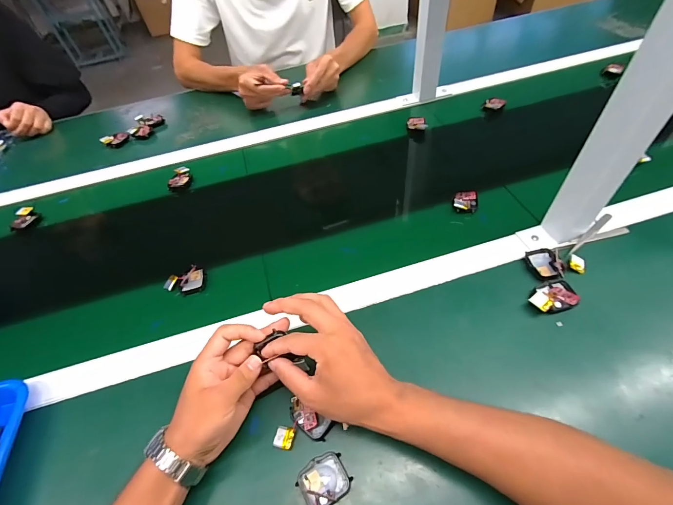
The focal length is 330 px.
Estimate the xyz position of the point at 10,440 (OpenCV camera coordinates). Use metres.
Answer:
(-0.342, 0.198, 0.351)

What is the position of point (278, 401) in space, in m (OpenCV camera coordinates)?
(-0.063, 0.162, 0.363)

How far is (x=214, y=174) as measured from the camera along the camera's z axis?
2.102ft

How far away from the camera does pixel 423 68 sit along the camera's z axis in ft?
2.21

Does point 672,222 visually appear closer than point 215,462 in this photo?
No

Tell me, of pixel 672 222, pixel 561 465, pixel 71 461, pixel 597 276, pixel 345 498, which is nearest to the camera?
pixel 561 465

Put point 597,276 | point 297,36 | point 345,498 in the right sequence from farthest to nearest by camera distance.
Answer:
point 297,36
point 597,276
point 345,498

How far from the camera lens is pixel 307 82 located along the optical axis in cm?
70.8

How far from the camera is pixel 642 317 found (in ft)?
1.27

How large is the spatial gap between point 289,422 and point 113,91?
7.200 ft

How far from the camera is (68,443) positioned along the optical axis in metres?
0.36

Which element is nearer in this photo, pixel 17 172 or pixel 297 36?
pixel 17 172

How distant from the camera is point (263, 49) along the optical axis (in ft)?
2.89

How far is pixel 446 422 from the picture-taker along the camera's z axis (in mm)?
283

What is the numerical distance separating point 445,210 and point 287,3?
702 millimetres

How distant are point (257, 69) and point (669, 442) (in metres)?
0.84

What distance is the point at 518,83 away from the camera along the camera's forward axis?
65.3cm

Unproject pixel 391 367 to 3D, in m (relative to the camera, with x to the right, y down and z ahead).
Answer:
(0.066, 0.138, 0.401)

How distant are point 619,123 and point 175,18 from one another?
3.023 ft

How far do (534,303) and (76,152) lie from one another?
970 millimetres

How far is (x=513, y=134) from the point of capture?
0.68 m

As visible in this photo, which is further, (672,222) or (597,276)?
(672,222)

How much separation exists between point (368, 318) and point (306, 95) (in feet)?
1.76
